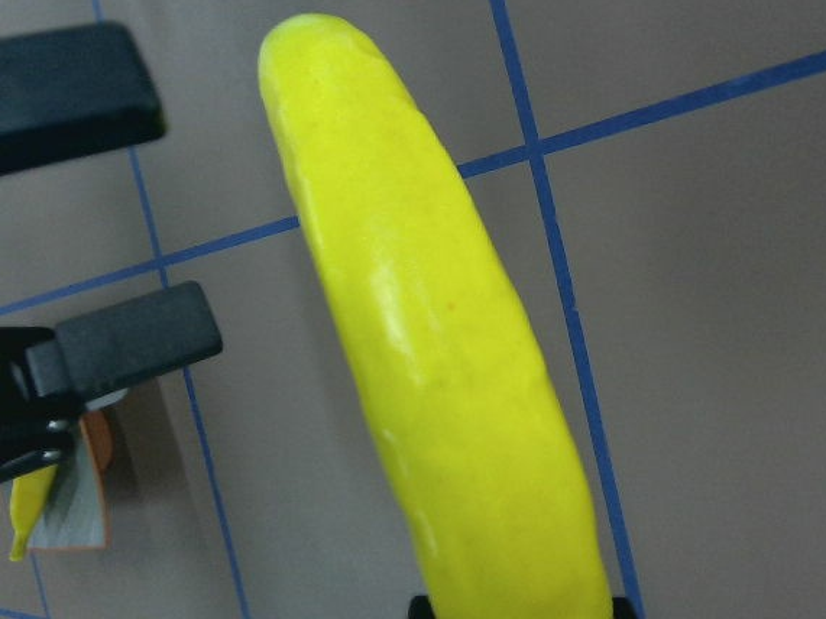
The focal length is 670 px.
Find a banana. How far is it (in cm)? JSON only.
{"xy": [457, 398], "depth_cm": 12.3}
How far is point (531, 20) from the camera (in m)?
0.407
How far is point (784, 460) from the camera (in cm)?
37.7
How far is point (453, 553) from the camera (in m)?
0.124
